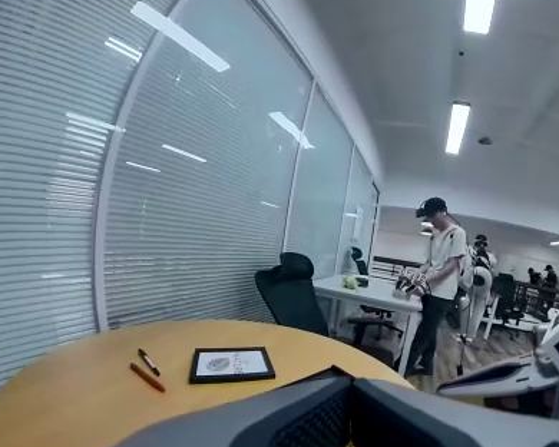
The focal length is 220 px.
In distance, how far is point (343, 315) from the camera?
2527 mm

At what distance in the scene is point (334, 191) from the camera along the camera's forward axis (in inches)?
87.30

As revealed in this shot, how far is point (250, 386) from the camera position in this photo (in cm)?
41.6

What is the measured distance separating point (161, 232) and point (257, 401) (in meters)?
0.925

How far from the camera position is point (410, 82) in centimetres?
217.2

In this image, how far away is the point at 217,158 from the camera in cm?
107.3

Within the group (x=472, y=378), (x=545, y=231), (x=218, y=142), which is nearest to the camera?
(x=472, y=378)

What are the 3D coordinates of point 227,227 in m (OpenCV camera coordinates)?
(-0.266, 0.014, 1.151)

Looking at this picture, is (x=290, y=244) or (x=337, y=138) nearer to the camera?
(x=290, y=244)

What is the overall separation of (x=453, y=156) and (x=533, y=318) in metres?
3.682

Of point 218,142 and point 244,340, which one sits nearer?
point 244,340

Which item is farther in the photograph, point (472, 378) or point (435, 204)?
point (435, 204)

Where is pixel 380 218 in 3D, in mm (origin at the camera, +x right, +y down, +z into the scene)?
(2076, -170, 4241)

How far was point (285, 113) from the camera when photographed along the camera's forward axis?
1449 millimetres

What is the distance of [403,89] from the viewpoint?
7.617 ft

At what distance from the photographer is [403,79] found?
7.135 feet

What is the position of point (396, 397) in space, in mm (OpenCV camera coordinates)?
(43, 70, 60)

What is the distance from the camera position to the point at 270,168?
1388 mm

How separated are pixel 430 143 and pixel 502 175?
153.3 centimetres

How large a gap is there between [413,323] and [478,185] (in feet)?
11.292

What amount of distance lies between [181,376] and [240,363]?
0.149m

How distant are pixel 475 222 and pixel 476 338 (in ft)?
7.854

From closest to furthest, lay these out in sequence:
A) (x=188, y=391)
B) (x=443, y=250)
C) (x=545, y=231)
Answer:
(x=188, y=391) → (x=443, y=250) → (x=545, y=231)
